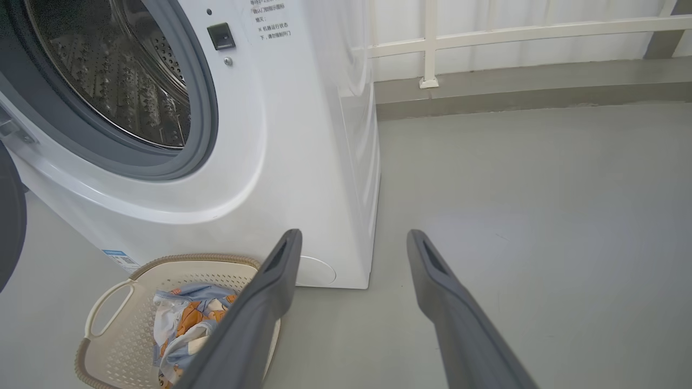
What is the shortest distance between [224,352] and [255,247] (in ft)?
1.421

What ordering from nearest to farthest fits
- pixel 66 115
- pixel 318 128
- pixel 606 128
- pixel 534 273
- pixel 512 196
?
pixel 318 128, pixel 66 115, pixel 534 273, pixel 512 196, pixel 606 128

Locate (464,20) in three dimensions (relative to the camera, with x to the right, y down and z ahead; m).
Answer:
(0.410, -0.594, 0.904)

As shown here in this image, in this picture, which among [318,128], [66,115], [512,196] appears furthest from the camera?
[512,196]

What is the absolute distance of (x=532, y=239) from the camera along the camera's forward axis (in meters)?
0.542

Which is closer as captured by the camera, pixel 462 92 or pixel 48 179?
pixel 48 179

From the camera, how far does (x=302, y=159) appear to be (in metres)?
0.317

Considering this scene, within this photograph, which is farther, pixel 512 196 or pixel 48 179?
pixel 512 196

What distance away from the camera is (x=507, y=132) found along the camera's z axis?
2.767ft

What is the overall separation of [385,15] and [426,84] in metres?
0.276

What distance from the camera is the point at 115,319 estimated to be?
0.438 meters

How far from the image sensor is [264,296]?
2.70 inches

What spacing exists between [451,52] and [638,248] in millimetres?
882

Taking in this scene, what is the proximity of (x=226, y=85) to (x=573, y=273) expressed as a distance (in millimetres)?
634

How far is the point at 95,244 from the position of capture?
54.7 cm

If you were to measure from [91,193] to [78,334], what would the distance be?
376mm

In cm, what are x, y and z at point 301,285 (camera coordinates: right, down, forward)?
(-8.9, 18.9, 54.0)

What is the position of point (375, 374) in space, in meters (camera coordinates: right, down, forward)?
(0.047, 0.287, 0.415)

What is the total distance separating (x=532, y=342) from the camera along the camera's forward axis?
404mm

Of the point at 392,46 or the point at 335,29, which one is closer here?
the point at 335,29

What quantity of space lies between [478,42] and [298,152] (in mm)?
896

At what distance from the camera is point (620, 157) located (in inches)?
26.31

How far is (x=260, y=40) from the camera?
0.235 m
